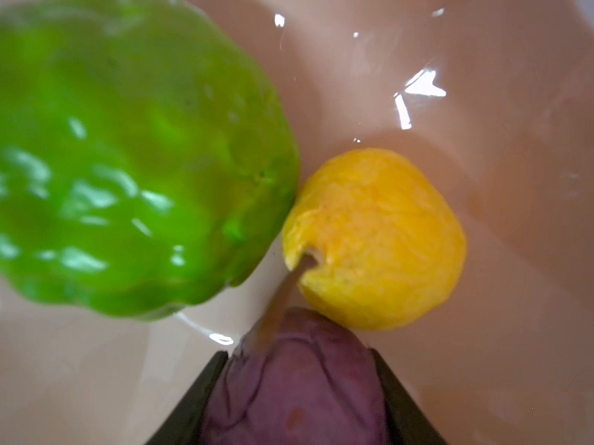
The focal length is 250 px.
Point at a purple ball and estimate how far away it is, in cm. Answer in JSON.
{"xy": [299, 394], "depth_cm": 6.0}
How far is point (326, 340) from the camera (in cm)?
7.0
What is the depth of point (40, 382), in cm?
9.0
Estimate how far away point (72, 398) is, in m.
0.09
